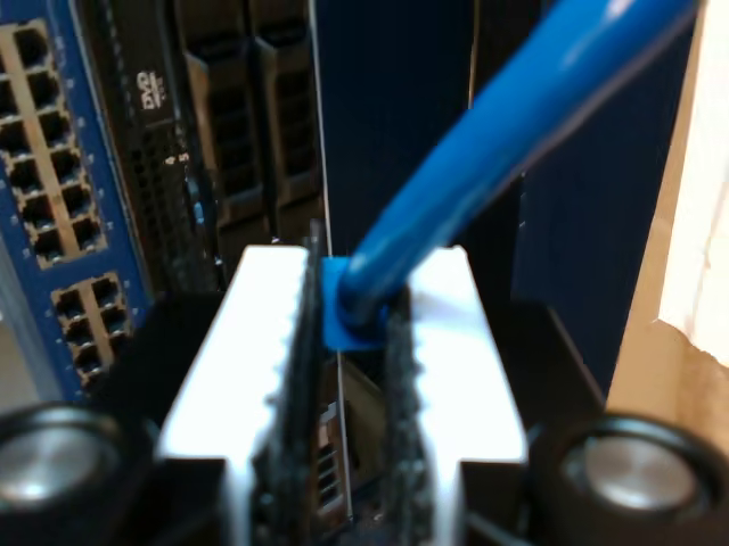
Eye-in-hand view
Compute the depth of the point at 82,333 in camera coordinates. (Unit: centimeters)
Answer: 29.3
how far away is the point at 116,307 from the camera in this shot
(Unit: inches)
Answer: 11.7
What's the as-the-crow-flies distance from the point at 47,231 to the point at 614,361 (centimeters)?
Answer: 28.7
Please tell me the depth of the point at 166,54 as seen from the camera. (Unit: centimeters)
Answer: 24.4
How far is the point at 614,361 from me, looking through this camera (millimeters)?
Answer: 380
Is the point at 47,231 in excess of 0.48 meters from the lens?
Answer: no
